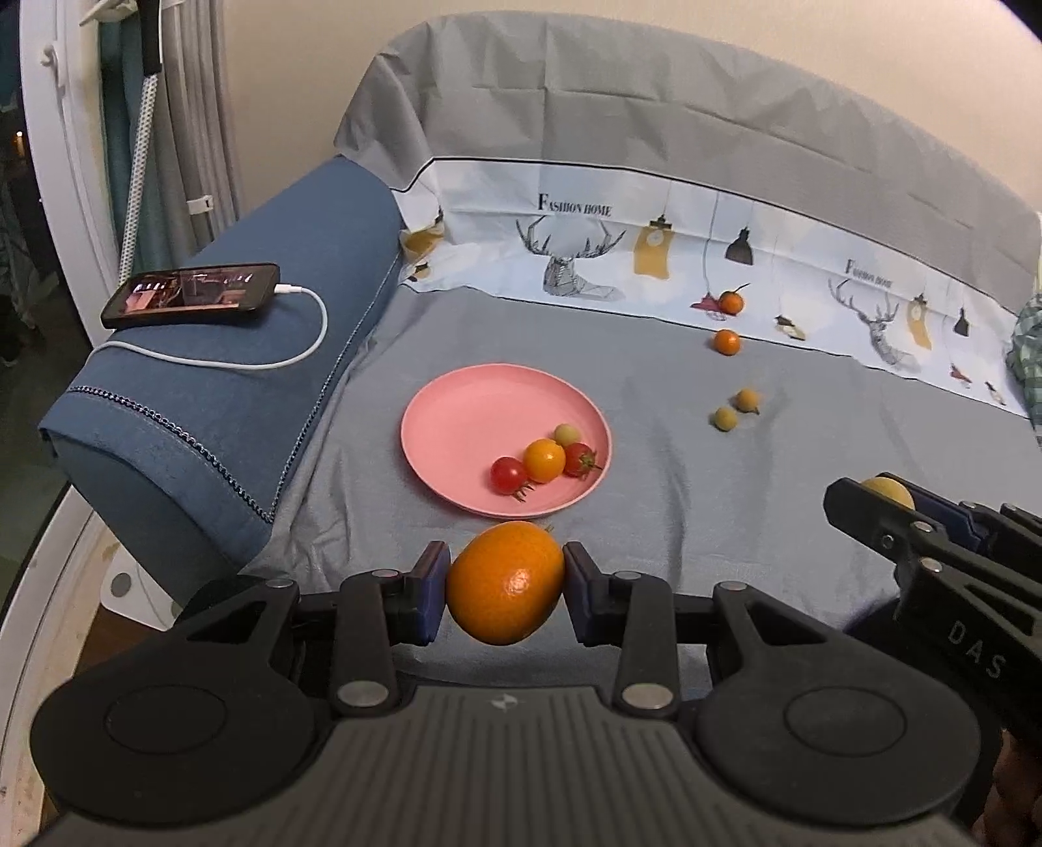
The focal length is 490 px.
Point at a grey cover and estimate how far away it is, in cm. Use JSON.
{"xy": [526, 86], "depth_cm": 61.5}
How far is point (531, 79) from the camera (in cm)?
60.8
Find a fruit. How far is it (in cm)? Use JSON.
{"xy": [505, 584], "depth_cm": 12.1}
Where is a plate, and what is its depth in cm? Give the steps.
Position in the image: (475, 416)
Endpoints: (402, 441), (611, 441)
Size in the image = 611 - 402 = 209 px
True size ~ 19.8 cm
Depth = focal length * true size / size in the image = 490 * 19.8 / 209 = 46.4 cm
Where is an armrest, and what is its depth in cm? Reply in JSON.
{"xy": [186, 460], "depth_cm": 26.1}
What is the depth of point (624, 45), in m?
0.568
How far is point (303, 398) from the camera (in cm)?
40.7
